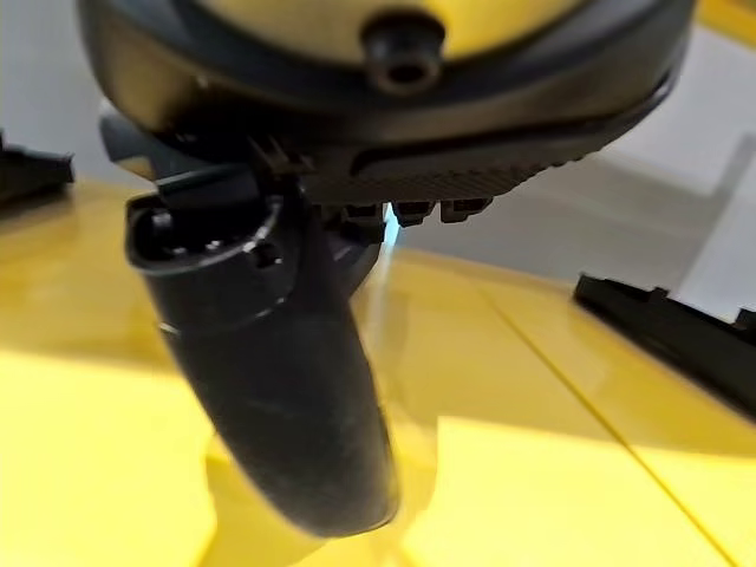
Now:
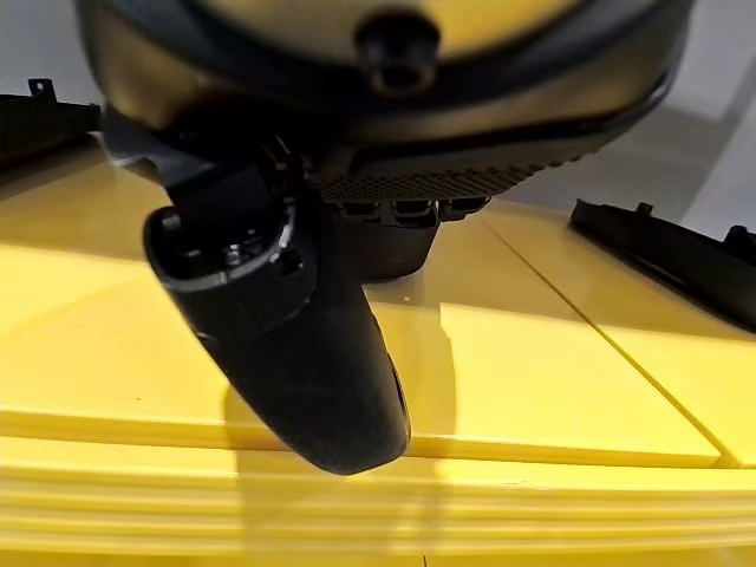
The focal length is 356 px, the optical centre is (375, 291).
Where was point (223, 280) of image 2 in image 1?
moved
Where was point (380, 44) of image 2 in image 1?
on the gripper
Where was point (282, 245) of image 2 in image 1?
moved
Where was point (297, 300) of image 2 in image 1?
on the gripper
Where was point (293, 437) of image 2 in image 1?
on the gripper
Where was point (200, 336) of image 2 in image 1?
on the gripper
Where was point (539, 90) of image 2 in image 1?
on the gripper
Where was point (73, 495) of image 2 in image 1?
out of view
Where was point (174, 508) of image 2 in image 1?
out of view
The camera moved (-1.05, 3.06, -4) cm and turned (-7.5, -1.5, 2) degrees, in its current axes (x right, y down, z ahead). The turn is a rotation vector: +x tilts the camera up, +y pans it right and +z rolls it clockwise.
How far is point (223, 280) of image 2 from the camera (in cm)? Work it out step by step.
Same point in image 1: it moved, so can't triangulate
Depth ~ 5.1 cm
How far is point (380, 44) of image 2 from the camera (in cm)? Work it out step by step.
Same point in image 1: it moves with the camera, so can't triangulate
Depth ~ 4.3 cm
